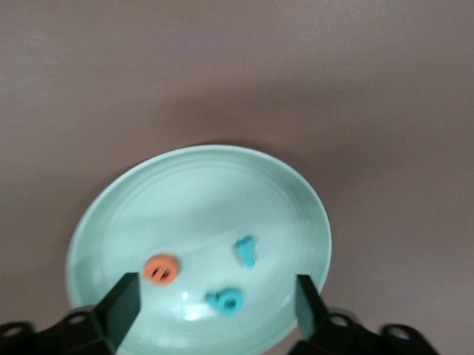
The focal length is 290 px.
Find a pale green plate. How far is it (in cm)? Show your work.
Position in the image: (188, 203)
Edges: (69, 249), (330, 249)
Size in pixels = 330 - 69 = 261 px
Physical size ≈ 19.4 cm
Depth = focal length * physical size / size in pixels = 290 * 19.4 / 261 = 21.6 cm
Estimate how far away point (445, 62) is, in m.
0.23
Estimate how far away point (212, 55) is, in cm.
19.6
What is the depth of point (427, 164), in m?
0.26
